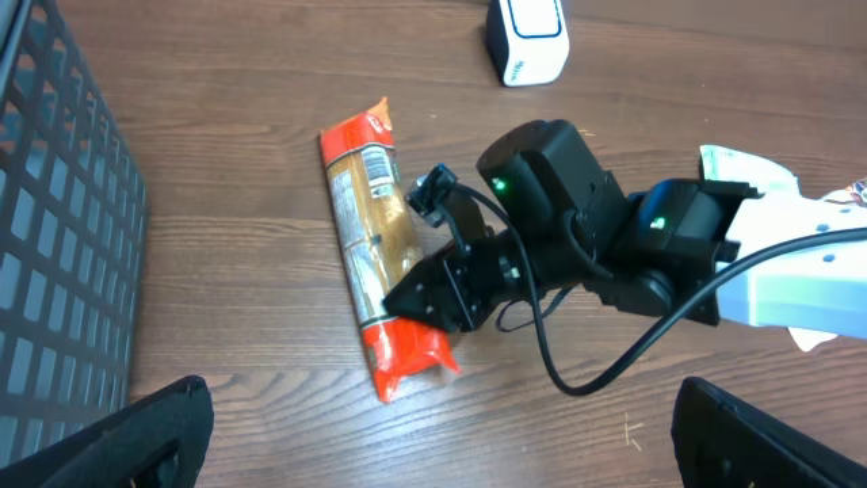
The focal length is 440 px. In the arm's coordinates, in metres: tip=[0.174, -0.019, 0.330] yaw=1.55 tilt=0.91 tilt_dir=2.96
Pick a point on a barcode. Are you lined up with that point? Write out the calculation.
Barcode: at (374, 156)
Where the gripper would land if lowered vertically: (359, 437)
Gap right in the image ~ -0.008 m, after correcting for the viewing angle (in raw pixels, the point is right of the landing spot)
Gap up in the image ~ 0.266 m
Image right, in the arm's axes = (cos(yaw), sin(yaw)) = (cos(1.55), sin(1.55)) = (0.021, 1.000)
Image up, in the arm's axes = (-sin(yaw), cos(yaw)) = (-1.000, 0.021)
Move = gap right * image right + gap up * image up = -0.008 * (0.021, 1.000) + 0.266 * (-1.000, 0.021) = (-0.266, -0.002) m
Goal = tip + move = (0.174, -0.019) + (-0.266, -0.002) = (-0.092, -0.021) m
Length of the move = sqrt((-0.266)**2 + (-0.002)**2) = 0.266 m
Lined up (within 0.02 m)? 0.266 >= 0.02, so no
